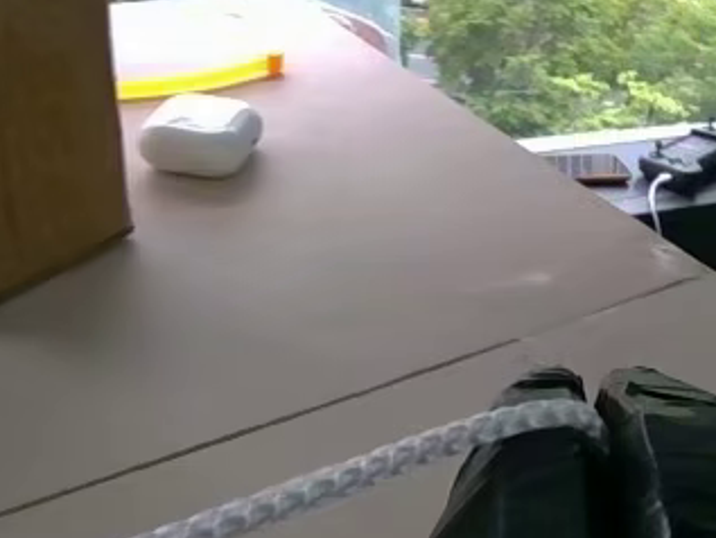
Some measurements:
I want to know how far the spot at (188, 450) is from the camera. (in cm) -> 26.0 centimeters.
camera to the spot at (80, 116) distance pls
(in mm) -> 321 millimeters.
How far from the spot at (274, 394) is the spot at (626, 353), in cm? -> 12.6 centimeters.
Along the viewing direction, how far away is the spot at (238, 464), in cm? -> 25.5 centimeters.
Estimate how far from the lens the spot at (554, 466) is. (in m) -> 0.069 meters.
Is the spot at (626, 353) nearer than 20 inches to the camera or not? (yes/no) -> Yes.
